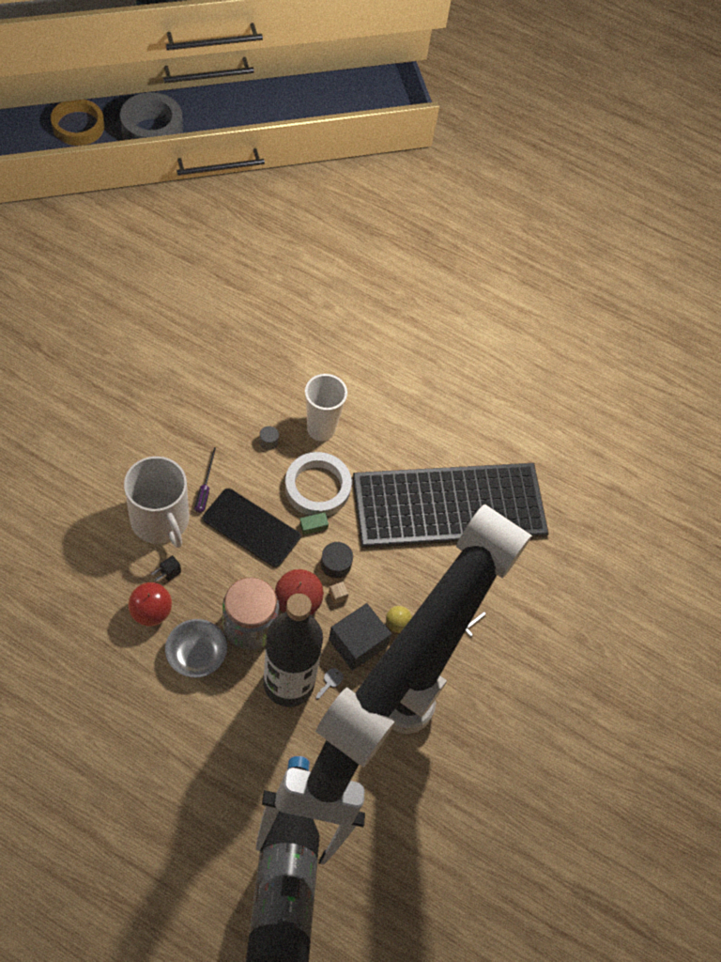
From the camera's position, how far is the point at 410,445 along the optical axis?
1960 millimetres

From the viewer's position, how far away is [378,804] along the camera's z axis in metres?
1.678

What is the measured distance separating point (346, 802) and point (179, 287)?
39.81 inches

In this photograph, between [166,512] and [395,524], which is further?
[395,524]

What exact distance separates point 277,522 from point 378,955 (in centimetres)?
65.0

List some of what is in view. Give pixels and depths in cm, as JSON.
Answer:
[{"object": "screwdriver", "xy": [204, 491], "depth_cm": 186.5}, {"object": "plug", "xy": [168, 569], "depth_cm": 177.8}]

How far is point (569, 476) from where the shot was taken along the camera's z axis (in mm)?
1961

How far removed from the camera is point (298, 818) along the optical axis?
1543mm

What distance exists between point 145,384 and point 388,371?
0.408 m

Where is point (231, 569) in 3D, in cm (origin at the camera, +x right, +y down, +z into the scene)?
(-19.8, 13.6, 182.6)

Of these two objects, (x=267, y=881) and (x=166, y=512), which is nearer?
(x=267, y=881)

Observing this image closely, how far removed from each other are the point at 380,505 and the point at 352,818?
580 millimetres

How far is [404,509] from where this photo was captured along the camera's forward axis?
1.884 metres

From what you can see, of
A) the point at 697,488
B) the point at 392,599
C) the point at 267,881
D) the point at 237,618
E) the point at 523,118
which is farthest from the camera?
the point at 523,118

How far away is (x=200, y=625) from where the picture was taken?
5.778 feet

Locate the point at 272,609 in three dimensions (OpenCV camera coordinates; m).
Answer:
(-0.125, 0.183, 1.698)

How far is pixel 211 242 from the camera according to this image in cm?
211.9

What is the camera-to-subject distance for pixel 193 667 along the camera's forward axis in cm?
174.3
